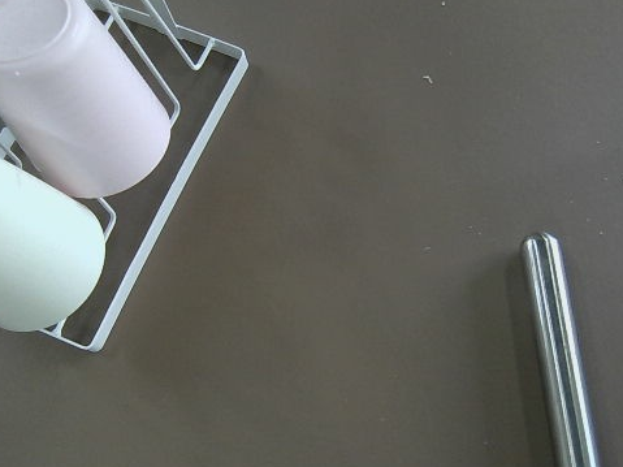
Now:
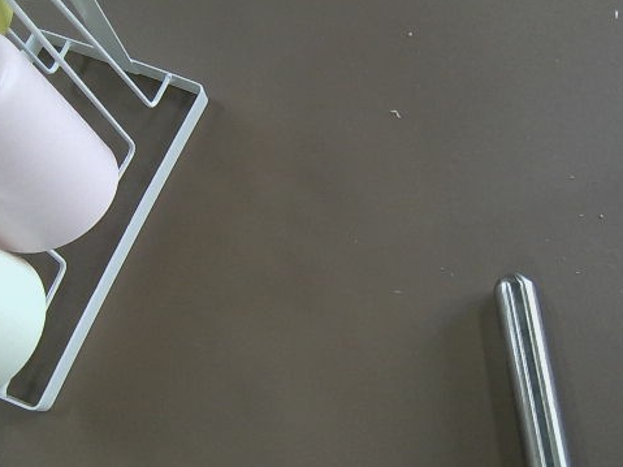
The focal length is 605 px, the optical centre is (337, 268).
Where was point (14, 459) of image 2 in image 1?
[68, 395]
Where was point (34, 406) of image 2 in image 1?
[86, 345]
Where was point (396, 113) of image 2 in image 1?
[428, 79]
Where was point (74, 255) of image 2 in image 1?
[123, 208]
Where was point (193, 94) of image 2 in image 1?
[234, 59]
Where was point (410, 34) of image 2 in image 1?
[443, 3]
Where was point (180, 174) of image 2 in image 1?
[221, 135]
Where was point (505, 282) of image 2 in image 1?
[531, 240]
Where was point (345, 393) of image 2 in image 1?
[376, 341]
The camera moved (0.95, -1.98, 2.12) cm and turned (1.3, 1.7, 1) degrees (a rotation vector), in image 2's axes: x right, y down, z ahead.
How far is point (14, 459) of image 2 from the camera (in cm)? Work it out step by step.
In image 1: (68, 395)
Lens distortion: small
Corrected for the turn = (68, 395) rotated by (-1.3, -1.7, -1) degrees = (47, 416)
Disparity in y = 416 - 459 = -43 px
Pixels from centre = 416 - 268 = 148 px
Depth = (focal length * move down - pixels from centre * move ahead) / disparity = (605 * (-1.98) - 148 * 2.12) / (-43) = (-1197.9 - 313.76) / (-43) = -1511.66 / (-43) = 35.2 cm
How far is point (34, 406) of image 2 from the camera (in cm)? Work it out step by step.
In image 1: (86, 345)
Lens distortion: small
Corrected for the turn = (86, 345) rotated by (-1.3, -1.7, -1) degrees = (65, 365)
Disparity in y = 365 - 406 = -41 px
Pixels from centre = 365 - 268 = 97 px
Depth = (focal length * move down - pixels from centre * move ahead) / disparity = (605 * (-1.98) - 97 * 2.12) / (-41) = (-1197.9 - 205.64) / (-41) = -1403.54 / (-41) = 34.2 cm
